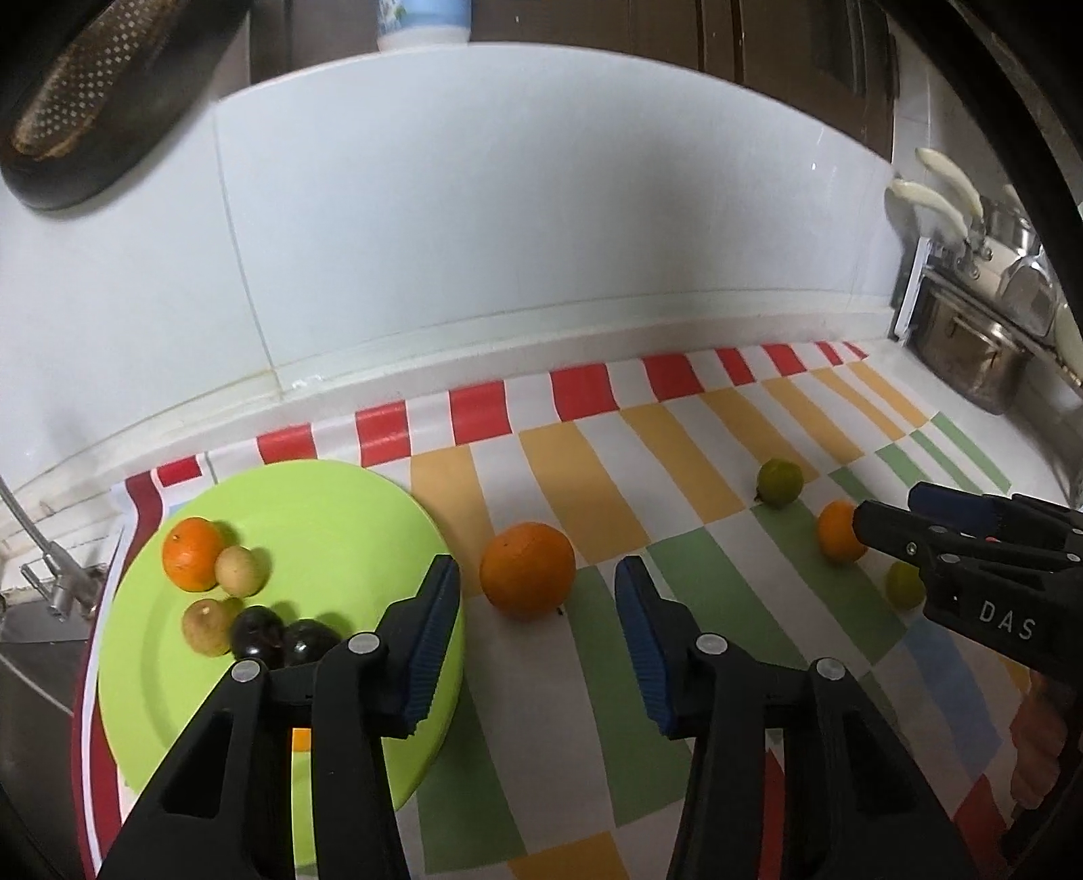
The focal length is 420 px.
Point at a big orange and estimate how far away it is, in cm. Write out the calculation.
Position in the image: (528, 566)
Endpoints: (506, 613), (549, 526)
Span in the image = √((549 - 506)² + (613 - 526)²) = 97 px
Actual span ≈ 3.9 cm
Distance from the camera = focal length × actual span / span in the image = 420 × 3.9 / 97 = 16.9 cm
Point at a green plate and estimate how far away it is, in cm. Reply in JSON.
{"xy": [347, 542], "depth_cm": 18.7}
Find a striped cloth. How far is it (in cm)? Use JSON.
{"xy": [550, 777], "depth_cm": 11.8}
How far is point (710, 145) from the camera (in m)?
0.219
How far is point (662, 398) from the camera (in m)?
0.290
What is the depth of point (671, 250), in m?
0.271
